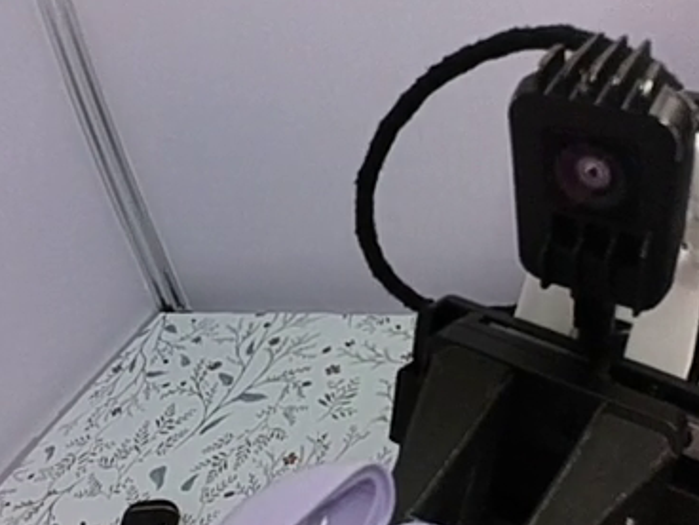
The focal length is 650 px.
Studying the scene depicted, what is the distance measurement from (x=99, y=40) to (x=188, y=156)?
0.647 ft

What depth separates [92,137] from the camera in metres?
0.818

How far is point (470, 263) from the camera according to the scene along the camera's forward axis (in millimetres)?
729

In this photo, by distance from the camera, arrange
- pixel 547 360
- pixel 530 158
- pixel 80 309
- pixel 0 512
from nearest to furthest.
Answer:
pixel 530 158 → pixel 547 360 → pixel 0 512 → pixel 80 309

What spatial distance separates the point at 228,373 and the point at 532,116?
635 mm

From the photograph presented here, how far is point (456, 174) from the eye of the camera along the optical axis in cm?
68.4

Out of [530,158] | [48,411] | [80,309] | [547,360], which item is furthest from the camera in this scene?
[80,309]

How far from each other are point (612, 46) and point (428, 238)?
2.048 ft

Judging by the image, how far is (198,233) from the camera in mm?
868

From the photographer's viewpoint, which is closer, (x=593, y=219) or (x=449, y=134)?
(x=593, y=219)

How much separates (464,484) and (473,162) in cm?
55.7

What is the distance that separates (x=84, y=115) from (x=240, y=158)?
23.2 centimetres

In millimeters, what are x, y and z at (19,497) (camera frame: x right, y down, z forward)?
(-347, 246, 592)

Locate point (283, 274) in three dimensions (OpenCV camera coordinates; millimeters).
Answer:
(-86, 16, 848)

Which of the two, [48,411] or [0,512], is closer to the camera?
[0,512]

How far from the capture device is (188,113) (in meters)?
0.774

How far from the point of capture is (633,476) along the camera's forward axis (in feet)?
0.402

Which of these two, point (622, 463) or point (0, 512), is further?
point (0, 512)

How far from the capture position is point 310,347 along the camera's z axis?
2.350ft

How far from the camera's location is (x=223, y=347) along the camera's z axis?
0.763 m

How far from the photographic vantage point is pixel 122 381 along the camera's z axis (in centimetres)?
74.8

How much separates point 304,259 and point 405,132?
226 mm

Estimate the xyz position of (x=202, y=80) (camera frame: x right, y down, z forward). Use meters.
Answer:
(-0.176, -0.218, 0.744)
